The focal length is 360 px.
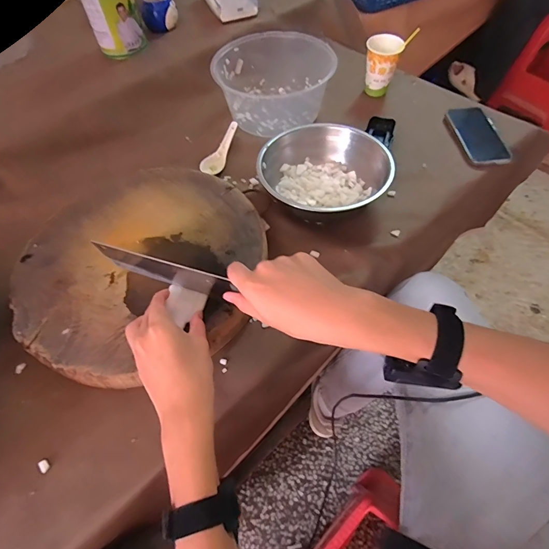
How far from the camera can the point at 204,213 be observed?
0.55 metres

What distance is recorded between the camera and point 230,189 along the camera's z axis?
1.886ft

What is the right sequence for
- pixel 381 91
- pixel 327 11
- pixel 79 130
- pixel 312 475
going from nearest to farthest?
pixel 79 130, pixel 381 91, pixel 327 11, pixel 312 475

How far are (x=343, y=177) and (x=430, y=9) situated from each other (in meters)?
1.04

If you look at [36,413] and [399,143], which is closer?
[36,413]

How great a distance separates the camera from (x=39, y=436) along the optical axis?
41.8 centimetres

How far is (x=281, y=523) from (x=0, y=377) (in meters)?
0.78

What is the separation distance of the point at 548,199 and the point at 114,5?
5.455 feet

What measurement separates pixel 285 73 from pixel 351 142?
287 millimetres

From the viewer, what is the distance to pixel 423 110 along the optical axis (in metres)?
0.72

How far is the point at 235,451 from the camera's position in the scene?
49.7 centimetres

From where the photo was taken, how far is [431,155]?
2.155 feet

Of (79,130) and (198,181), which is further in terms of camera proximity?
(79,130)

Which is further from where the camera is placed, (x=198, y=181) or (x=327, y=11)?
(x=327, y=11)

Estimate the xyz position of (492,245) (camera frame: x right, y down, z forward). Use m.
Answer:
(0.843, -0.114, 1.388)

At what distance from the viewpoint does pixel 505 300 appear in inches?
49.64

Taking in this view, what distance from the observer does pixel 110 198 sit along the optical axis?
0.58 meters

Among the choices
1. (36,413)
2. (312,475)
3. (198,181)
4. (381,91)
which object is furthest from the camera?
(312,475)

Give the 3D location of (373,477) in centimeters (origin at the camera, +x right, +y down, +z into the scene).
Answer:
(23.7, 49.0, 86.7)

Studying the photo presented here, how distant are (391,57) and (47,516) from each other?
0.88 meters

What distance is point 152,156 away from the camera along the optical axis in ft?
2.25

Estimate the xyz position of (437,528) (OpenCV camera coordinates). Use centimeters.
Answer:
(17.7, 27.5, 39.3)

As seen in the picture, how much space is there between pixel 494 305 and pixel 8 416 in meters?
1.36
